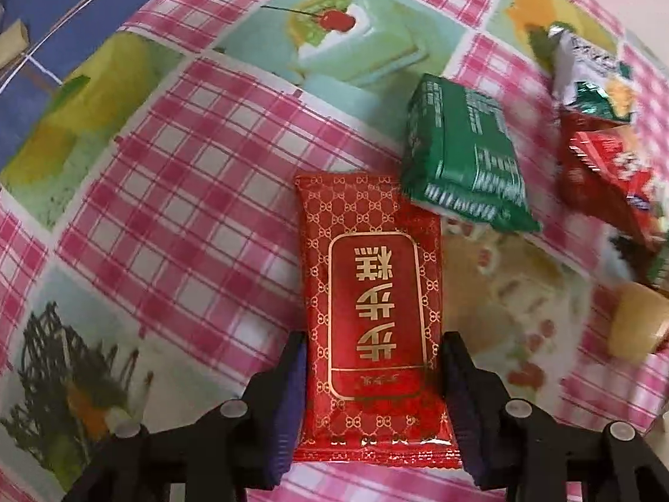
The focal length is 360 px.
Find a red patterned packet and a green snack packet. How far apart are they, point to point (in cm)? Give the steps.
Red patterned packet: pixel (371, 262), depth ≈ 12.0 cm
Green snack packet: pixel (459, 162), depth ≈ 12.1 cm
Offset across the image ≈ 4.6 cm
Depth offset = 12.1 − 12.0 = 0.1 cm
Total distance = √(offset across the image² + depth offset²) = √(4.6² + 0.1²) = 4.6 cm
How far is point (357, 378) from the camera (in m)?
0.107
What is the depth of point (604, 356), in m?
0.150
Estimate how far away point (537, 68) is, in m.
0.185
